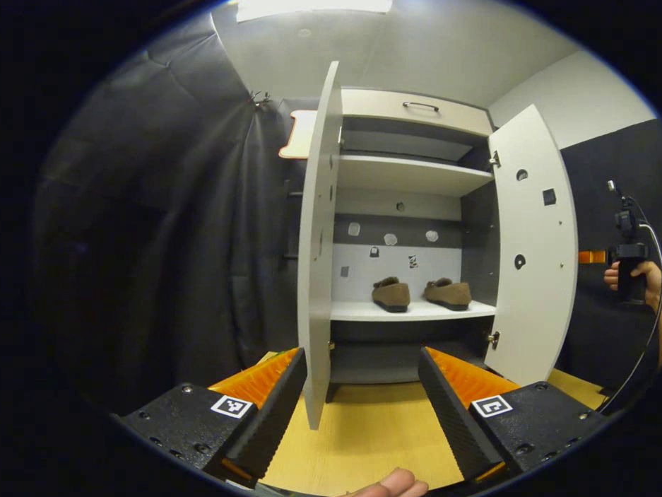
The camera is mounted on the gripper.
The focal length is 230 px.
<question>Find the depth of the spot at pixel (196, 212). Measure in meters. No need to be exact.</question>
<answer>~0.62 m</answer>
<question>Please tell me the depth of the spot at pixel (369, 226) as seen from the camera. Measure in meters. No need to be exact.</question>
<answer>~0.77 m</answer>
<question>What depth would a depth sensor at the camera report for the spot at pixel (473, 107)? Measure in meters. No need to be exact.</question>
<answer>~0.49 m</answer>
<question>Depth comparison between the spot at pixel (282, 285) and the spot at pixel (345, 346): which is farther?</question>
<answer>the spot at pixel (282, 285)</answer>
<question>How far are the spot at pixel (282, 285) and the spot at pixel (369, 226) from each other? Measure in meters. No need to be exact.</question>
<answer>~0.43 m</answer>
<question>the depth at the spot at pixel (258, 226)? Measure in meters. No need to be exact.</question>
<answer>~0.87 m</answer>
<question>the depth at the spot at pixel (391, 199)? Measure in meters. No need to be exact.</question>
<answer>~0.76 m</answer>
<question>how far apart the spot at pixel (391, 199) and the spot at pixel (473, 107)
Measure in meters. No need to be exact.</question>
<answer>~0.49 m</answer>
